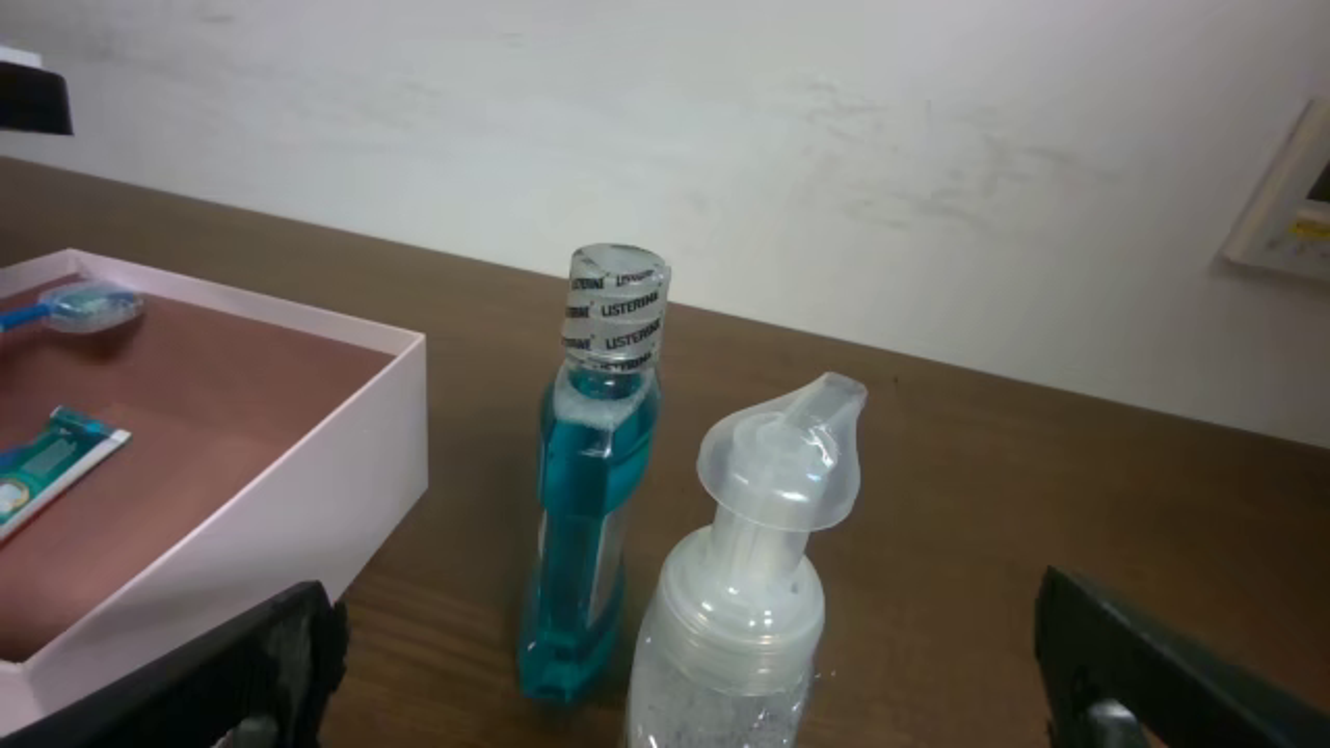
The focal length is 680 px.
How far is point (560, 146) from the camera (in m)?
0.579
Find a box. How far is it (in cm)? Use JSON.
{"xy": [256, 491], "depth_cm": 21.8}
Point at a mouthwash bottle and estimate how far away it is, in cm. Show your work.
Pixel: (603, 395)
Edges: (541, 464), (639, 482)
Size in pixels = √((639 - 541)² + (482 - 464)²) = 100 px
Real size ≈ 3.2 cm
Depth = focal length · real size / size in pixels = 680 · 3.2 / 100 = 21.8 cm
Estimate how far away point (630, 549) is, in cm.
34.7
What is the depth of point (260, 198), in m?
0.656
